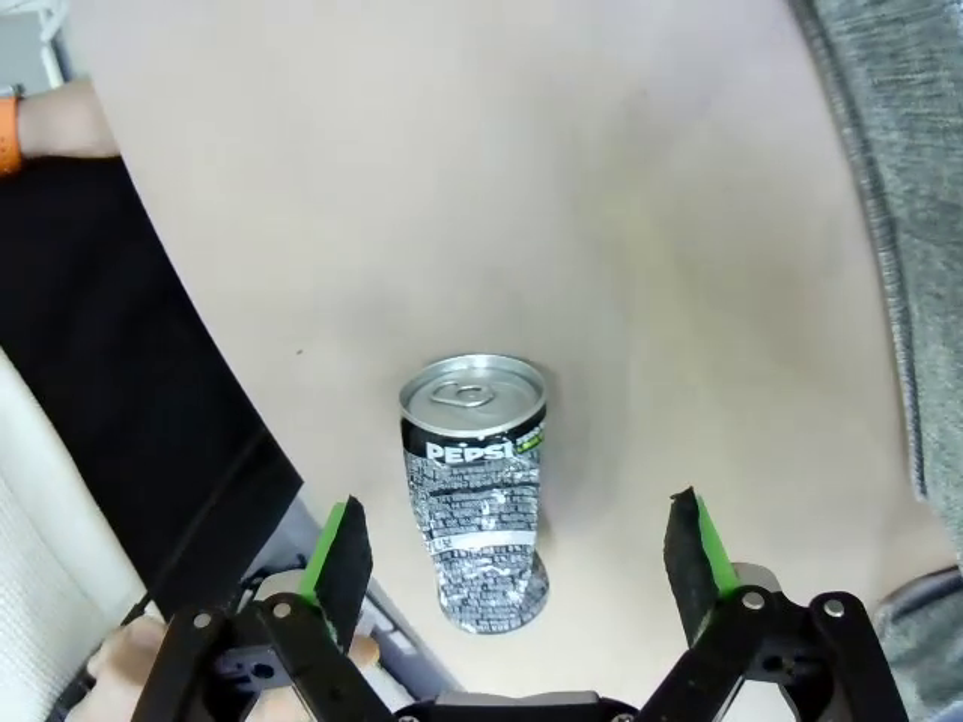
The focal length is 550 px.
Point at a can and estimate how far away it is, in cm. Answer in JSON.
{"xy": [473, 409], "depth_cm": 17.5}
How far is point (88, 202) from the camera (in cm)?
25.6
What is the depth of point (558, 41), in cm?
14.6
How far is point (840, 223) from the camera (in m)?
0.147
